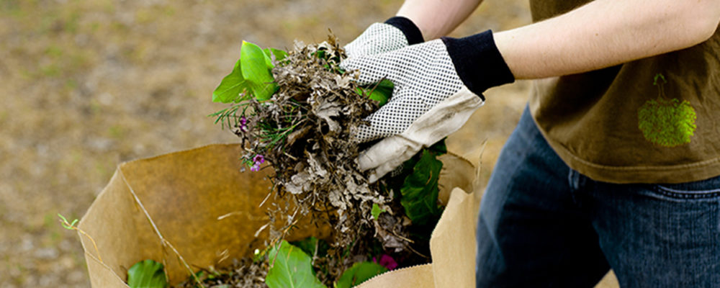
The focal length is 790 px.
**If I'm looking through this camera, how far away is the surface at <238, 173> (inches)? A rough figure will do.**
42 inches

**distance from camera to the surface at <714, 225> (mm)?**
949 millimetres

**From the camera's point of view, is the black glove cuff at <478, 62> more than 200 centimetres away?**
no

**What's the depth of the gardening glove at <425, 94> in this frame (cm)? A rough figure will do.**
89 centimetres

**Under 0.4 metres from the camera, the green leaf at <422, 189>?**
no

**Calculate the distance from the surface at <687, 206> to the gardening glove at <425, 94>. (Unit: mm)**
356 millimetres

